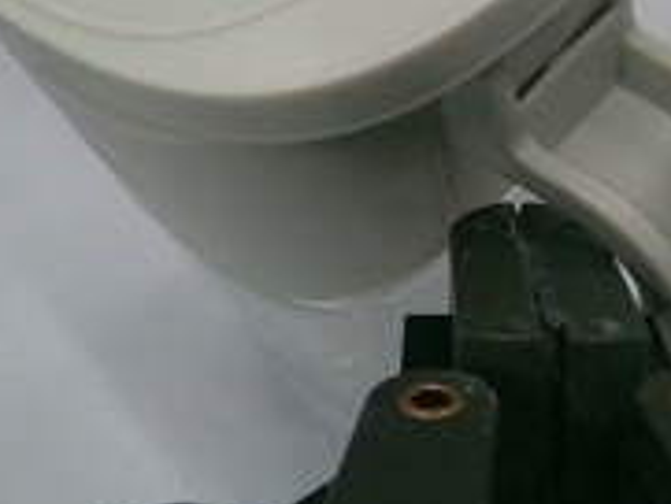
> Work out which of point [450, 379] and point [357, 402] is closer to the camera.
Point [450, 379].
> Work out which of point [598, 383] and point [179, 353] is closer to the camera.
Point [598, 383].
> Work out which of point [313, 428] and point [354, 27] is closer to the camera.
Point [354, 27].
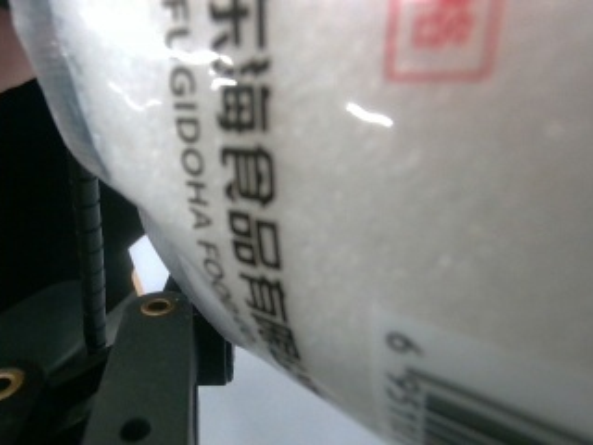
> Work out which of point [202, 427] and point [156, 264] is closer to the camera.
Point [202, 427].
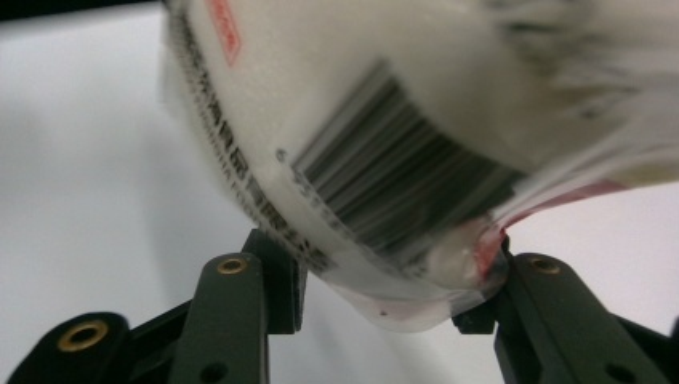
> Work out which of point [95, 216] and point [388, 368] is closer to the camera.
Point [388, 368].
